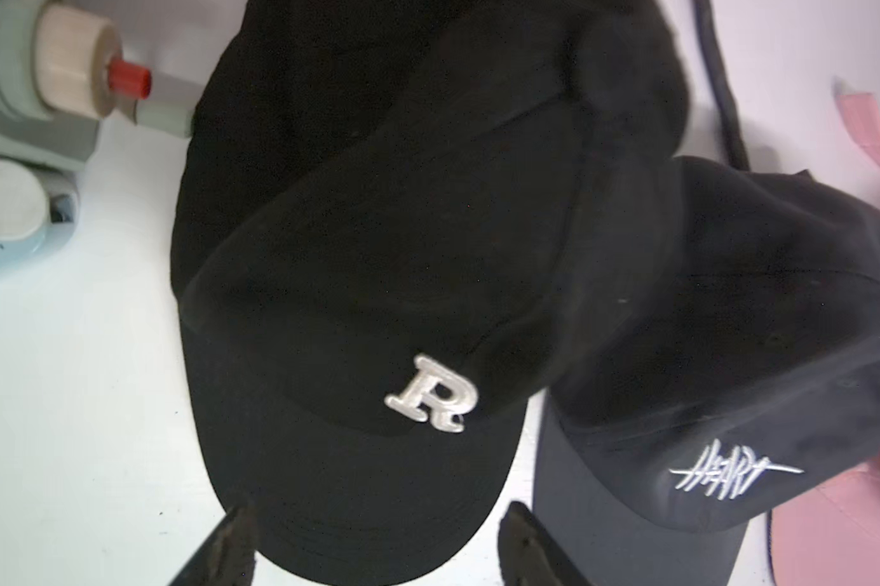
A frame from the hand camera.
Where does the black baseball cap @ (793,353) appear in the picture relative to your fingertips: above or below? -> above
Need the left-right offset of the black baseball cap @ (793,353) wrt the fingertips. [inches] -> 6.3 in to the right
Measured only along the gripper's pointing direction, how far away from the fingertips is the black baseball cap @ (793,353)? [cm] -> approximately 7.3 cm
